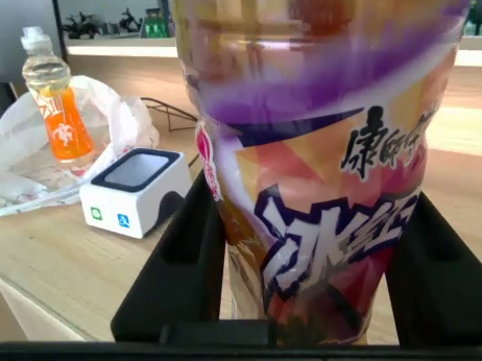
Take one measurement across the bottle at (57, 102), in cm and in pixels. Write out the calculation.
True span ≈ 23.0 cm
Edges: (29, 27), (81, 165)
Apparent span = sqrt((81 - 29)^2 + (165 - 27)^2) = 147 px
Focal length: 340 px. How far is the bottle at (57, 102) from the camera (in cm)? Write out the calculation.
Depth = focal length * true span / apparent span = 340 * 23.0 / 147 = 53.2 cm
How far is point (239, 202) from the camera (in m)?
0.077
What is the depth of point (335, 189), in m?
0.070
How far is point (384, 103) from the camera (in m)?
0.062
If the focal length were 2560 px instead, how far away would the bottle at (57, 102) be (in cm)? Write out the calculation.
Depth = focal length * true span / apparent span = 2560 * 23.0 / 147 = 400.5 cm
